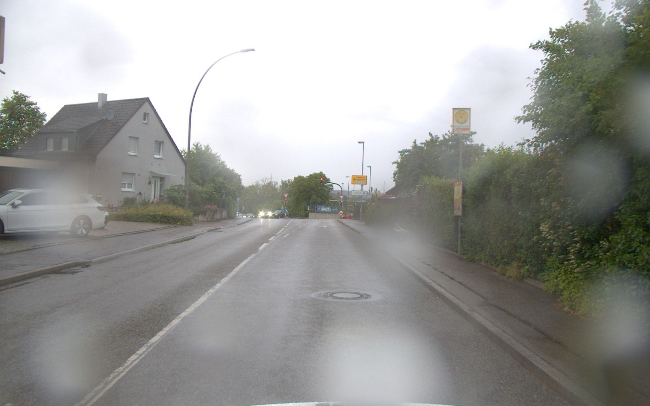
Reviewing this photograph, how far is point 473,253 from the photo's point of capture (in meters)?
13.3

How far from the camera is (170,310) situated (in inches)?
297

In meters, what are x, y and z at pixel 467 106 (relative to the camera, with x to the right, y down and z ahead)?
(3.45, -2.24, 13.75)

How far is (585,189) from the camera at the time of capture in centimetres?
794

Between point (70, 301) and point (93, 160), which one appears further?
point (93, 160)

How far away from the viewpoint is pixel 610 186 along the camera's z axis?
6632 mm

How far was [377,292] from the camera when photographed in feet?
30.6

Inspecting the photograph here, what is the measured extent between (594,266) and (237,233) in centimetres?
2045

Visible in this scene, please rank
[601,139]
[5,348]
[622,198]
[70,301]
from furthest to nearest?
[70,301]
[622,198]
[601,139]
[5,348]

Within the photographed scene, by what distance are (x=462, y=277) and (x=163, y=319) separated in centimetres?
566

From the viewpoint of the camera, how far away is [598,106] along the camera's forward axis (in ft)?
18.7

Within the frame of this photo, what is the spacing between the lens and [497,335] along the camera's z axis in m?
6.20

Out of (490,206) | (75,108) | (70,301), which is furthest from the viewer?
(75,108)

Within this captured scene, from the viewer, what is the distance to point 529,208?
9.54m

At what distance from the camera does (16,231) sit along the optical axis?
1618 centimetres

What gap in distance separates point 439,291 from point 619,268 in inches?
132

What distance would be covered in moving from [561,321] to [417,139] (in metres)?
19.2

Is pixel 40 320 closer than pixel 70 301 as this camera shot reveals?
Yes

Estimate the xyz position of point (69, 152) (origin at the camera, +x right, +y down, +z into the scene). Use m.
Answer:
(-19.32, -3.36, 40.44)

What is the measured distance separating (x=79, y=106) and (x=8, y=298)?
136ft

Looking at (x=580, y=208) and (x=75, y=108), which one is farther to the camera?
(x=75, y=108)

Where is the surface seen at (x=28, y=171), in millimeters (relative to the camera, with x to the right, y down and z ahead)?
(-11081, -1005, 20095)

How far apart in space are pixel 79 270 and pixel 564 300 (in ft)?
32.9
